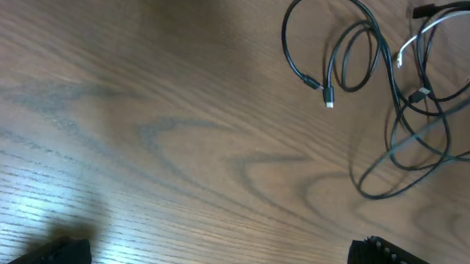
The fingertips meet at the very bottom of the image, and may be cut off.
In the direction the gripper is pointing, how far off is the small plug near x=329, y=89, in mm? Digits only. 295
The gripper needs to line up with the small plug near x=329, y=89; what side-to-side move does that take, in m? 0.138 right
